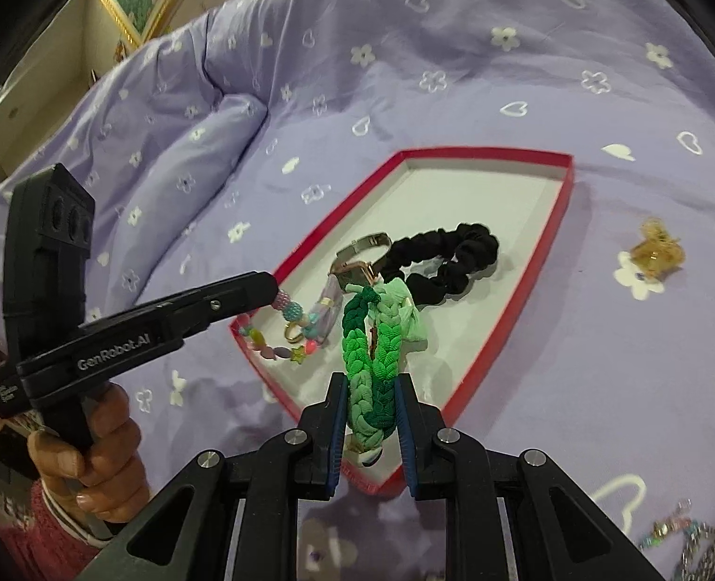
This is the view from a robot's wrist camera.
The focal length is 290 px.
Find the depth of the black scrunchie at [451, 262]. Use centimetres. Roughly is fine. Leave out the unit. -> 18
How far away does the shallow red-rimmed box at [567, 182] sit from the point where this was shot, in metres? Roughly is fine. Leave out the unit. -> 0.17
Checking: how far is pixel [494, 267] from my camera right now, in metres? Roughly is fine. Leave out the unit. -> 0.19
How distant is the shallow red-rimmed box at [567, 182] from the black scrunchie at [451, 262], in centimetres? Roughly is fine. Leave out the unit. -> 12
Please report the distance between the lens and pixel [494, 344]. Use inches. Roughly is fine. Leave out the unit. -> 5
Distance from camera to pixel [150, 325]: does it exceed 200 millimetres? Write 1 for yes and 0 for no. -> 0
